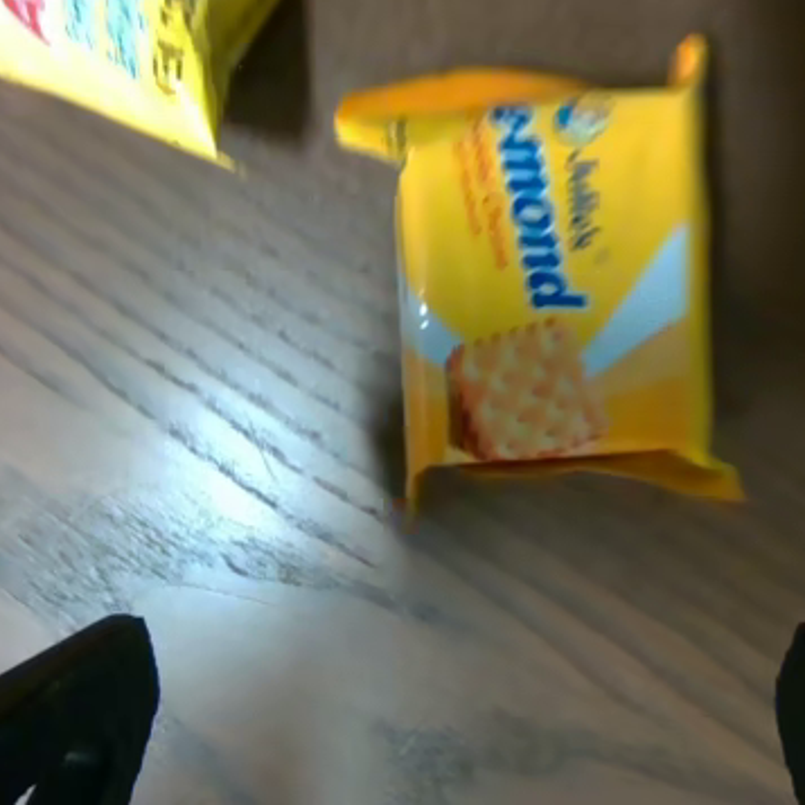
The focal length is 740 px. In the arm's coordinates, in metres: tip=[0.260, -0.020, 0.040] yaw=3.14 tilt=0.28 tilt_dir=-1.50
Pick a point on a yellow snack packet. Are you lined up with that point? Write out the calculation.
Yellow snack packet: pixel (131, 52)
Going straight down, the gripper lands at: (464, 518)
Offset right in the image ≈ -0.050 m
Offset up in the image ≈ 0.081 m
Image right, in the arm's axes = (cos(yaw), sin(yaw)) = (cos(3.14), sin(3.14)) = (-1.000, 0.002)
Image up, in the arm's axes = (-sin(yaw), cos(yaw)) = (-0.002, -1.000)
Move = offset right × image right + offset up × image up = -0.050 × (-1.000, 0.002) + 0.081 × (-0.002, -1.000) = (0.050, -0.081) m
Goal = tip + move = (0.260, -0.020) + (0.050, -0.081) = (0.310, -0.101) m
Length of the move = √(0.050² + (-0.081)²) = 0.095 m
Lined up (within 0.02 m)? 0.095 ≥ 0.02, so no
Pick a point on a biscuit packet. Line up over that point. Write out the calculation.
Biscuit packet: pixel (553, 228)
Going straight down, the gripper lands at: (464, 518)
Offset right in the image ≈ 0.014 m
Offset up in the image ≈ 0.056 m
Image right, in the arm's axes = (cos(yaw), sin(yaw)) = (cos(3.14), sin(3.14)) = (-1.000, 0.002)
Image up, in the arm's axes = (-sin(yaw), cos(yaw)) = (-0.002, -1.000)
Move = offset right × image right + offset up × image up = 0.014 × (-1.000, 0.002) + 0.056 × (-0.002, -1.000) = (-0.014, -0.056) m
Goal = tip + move = (0.260, -0.020) + (-0.014, -0.056) = (0.246, -0.076) m
Length of the move = √((-0.014)² + (-0.056)²) = 0.058 m
Lined up before the move (within 0.02 m)? 0.058 ≥ 0.02, so no
